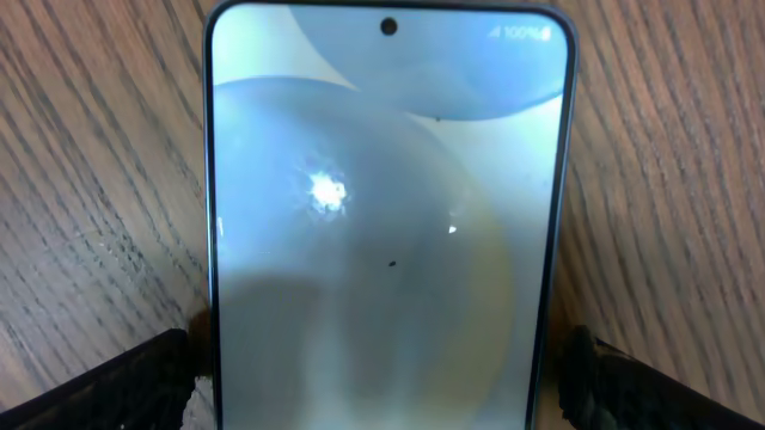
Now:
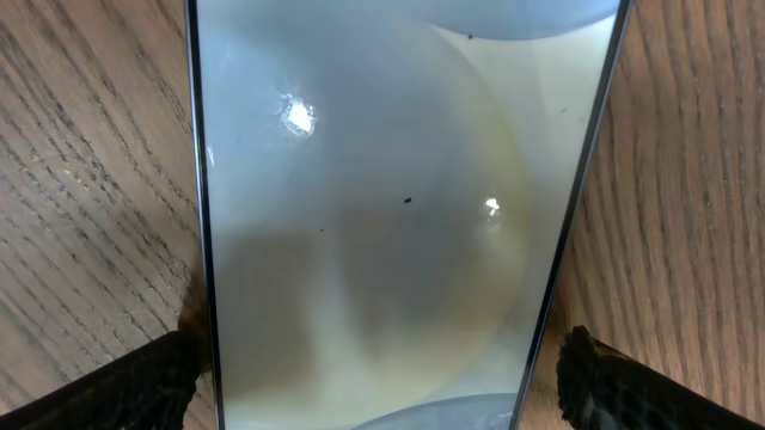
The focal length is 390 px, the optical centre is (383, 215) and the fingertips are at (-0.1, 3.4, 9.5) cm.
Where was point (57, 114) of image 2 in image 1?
[99, 196]
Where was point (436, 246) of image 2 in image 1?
[423, 303]
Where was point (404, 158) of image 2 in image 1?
[388, 222]
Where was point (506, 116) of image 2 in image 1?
[477, 183]
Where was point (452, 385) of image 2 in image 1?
out of view
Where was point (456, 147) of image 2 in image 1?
[434, 212]
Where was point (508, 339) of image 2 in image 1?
[504, 399]
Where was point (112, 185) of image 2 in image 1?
[138, 255]
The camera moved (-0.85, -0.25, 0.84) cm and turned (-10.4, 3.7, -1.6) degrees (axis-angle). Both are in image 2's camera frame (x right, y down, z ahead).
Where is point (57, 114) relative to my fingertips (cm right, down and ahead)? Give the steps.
Same point in image 1: (99, 196)
Lens distortion: small
Without the rotation = (99, 196) rotated by (10.4, -3.7, 1.6) degrees = (51, 112)
Shift in x = 51 − 57 = -6 px, too small to triangulate
Depth ≈ 8.0 cm
Right of the camera = (x − centre x) × depth ÷ focal length = (57 − 383) × 8.0 ÷ 390 = -6.7 cm
Down from the camera = (y − centre y) × depth ÷ focal length = (114 − 215) × 8.0 ÷ 390 = -2.1 cm
From the fingertips = (right, down, depth) − fingertips = (-6.7, -2.1, 8.0) − (-0.1, 3.4, 9.5) = (-6.6, -5.5, -1.5) cm
Between the fingers? no
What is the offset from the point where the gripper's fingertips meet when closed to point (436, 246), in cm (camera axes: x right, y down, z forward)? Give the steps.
Same point in image 1: (423, 303)
Lens distortion: small
Without the rotation = (423, 303) rotated by (10.4, -3.7, 1.6) degrees = (396, 231)
Shift in x = 396 − 436 = -40 px
Pixels from centre = 396 − 383 = 13 px
Depth = (focal length × move right − pixels from centre × move ahead) ÷ shift = (390 × (-0.85) − 13 × 0.84) ÷ (-40) = (-331.5 − 10.92) ÷ (-40) = -342.42 ÷ (-40) = 8.6 cm
Right of the camera = (x − centre x) × depth ÷ focal length = (436 − 383) × 8.6 ÷ 390 = 1.2 cm
Down from the camera = (y − centre y) × depth ÷ focal length = (246 − 215) × 8.6 ÷ 390 = 0.7 cm
From the fingertips = (right, down, depth) − fingertips = (1.2, 0.7, 8.6) − (-0.1, 3.4, 9.5) = (1.3, -2.7, -0.9) cm
Between the fingers? no
